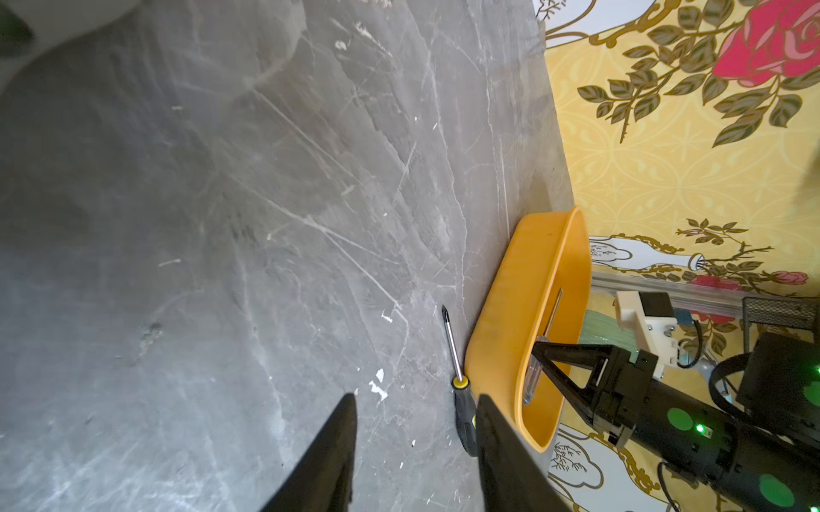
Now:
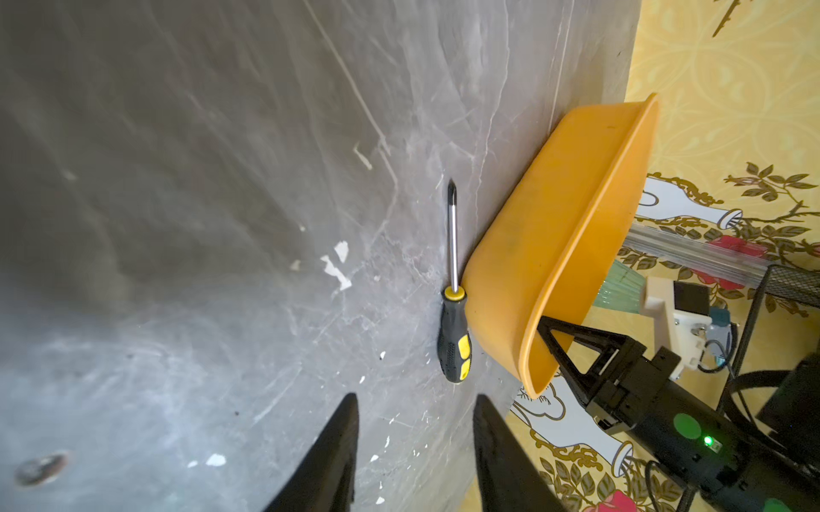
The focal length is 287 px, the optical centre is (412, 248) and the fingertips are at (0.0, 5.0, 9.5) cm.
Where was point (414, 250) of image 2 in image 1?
[424, 360]
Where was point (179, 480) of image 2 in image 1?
out of view
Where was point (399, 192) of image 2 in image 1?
[410, 327]
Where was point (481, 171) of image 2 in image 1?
[462, 292]
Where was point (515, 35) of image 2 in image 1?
[467, 209]
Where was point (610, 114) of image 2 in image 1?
[548, 223]
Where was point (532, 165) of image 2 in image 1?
[500, 268]
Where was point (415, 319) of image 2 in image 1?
[434, 409]
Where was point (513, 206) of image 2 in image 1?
[492, 302]
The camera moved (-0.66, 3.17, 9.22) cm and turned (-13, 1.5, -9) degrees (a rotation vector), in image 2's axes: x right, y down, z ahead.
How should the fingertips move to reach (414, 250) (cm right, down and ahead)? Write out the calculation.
Match in image 1: (424, 360)
Lens distortion: small, but non-square pixels can throw off triangulation
Depth by eye ≈ 17.0 cm
Right of the camera = (x − centre x) × depth ÷ focal length = (414 − 412) × 17.0 ÷ 287 = 0.1 cm
Down from the camera = (y − centre y) × depth ÷ focal length = (250 − 248) × 17.0 ÷ 287 = 0.1 cm
Offset = (right, down, depth) − fingertips = (0.1, 0.1, 17.0) − (0.0, 5.0, 9.5) = (0.1, -4.9, 7.5) cm
Would the fingertips close on that exact spot? no
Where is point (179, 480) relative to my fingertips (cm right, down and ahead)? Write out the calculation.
Match in image 1: out of view, so can't triangulate
Depth by eye ≈ 11.0 cm
Right of the camera ≈ -9.0 cm
Down from the camera ≈ 8.4 cm
Offset = (right, down, depth) − fingertips = (-9.0, 8.4, 11.0) − (0.0, 5.0, 9.5) = (-9.0, 3.4, 1.5) cm
Would the fingertips close on that exact spot? no
